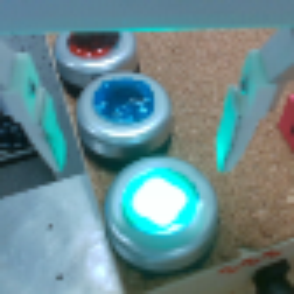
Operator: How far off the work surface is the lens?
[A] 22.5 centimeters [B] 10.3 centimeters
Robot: A
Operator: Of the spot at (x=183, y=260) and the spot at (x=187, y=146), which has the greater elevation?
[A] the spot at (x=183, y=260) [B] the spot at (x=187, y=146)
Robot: A
